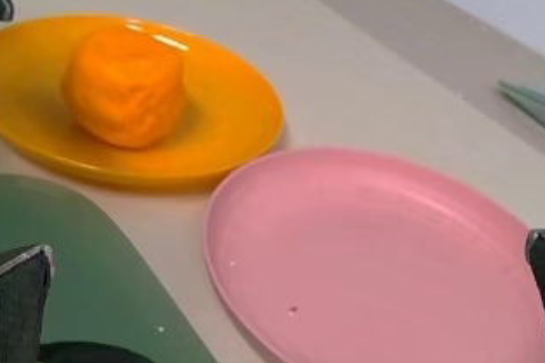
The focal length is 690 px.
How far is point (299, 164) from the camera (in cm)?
41.2
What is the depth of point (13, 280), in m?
0.087
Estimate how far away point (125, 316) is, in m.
0.302
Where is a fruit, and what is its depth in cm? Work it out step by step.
Location: (124, 79)
Edge pixels: (72, 64), (182, 111)
Span in pixels = √((182 - 72)² + (111 - 64)²) = 120 px
Real span ≈ 6.9 cm
Depth = focal length · real span / span in pixels = 690 · 6.9 / 120 = 39.7 cm
